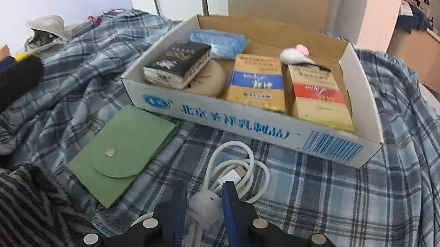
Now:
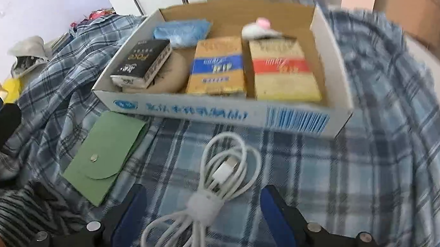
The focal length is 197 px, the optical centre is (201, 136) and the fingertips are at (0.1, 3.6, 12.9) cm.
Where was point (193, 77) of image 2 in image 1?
[233, 88]
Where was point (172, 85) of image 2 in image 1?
[208, 92]
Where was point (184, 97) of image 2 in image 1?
[228, 105]
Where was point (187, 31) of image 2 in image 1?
[225, 42]
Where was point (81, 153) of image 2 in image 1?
[93, 144]
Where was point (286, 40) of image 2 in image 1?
[321, 70]
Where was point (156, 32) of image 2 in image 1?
[192, 37]
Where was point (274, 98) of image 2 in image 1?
[314, 123]
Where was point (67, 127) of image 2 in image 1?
[80, 113]
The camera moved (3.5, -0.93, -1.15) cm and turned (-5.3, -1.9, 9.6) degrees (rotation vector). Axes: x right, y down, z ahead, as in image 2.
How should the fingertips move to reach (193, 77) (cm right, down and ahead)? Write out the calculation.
Same point in image 1: (233, 88)
Lens distortion: small
With the camera's turn undone = (233, 88) rotated by (5.3, 1.9, -9.6) degrees = (230, 63)
Disparity in x = 230 - 193 = 37 px
Pixels from centre = 230 - 201 = 29 px
Depth = (focal length · move right - pixels from centre · move ahead) / disparity = (197 · 3.5 - 29 · (-1.15)) / 37 = (689.5 - (-33.35)) / 37 = 722.85 / 37 = 19.5 cm
Right of the camera ≈ -0.8 cm
Down from the camera ≈ -6.0 cm
From the fingertips = (right, down, depth) - fingertips = (-0.8, -6.0, 19.5) - (0.1, 3.6, 12.9) = (-0.9, -9.6, 6.6) cm
Would the fingertips close on that exact spot? no
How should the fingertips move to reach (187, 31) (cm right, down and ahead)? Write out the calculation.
Same point in image 1: (225, 42)
Lens distortion: too large to triangulate
Estimated depth ≈ 23.1 cm
Right of the camera ≈ -1.8 cm
Down from the camera ≈ -13.7 cm
From the fingertips = (right, down, depth) - fingertips = (-1.8, -13.7, 23.1) - (0.1, 3.6, 12.9) = (-1.9, -17.3, 10.2) cm
Would the fingertips close on that exact spot? no
